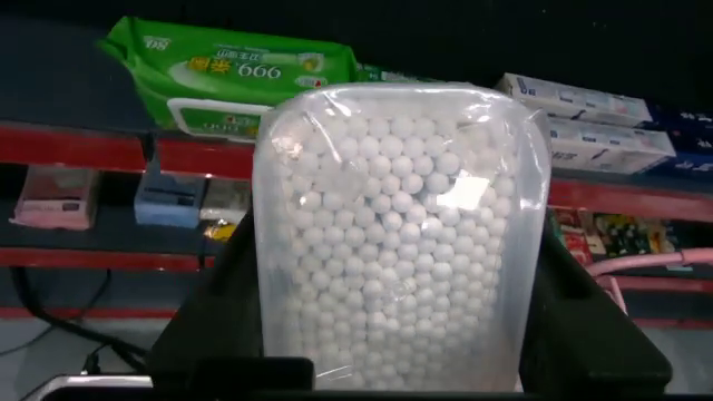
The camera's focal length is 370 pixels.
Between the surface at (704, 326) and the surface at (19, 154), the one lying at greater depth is the surface at (704, 326).
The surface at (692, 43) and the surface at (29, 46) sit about 0.949 m from each other.
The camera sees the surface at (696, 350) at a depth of 1.349 m.
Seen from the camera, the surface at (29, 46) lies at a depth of 0.390 m.
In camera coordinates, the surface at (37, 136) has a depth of 0.359 m.
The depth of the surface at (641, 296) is 1.254 m.
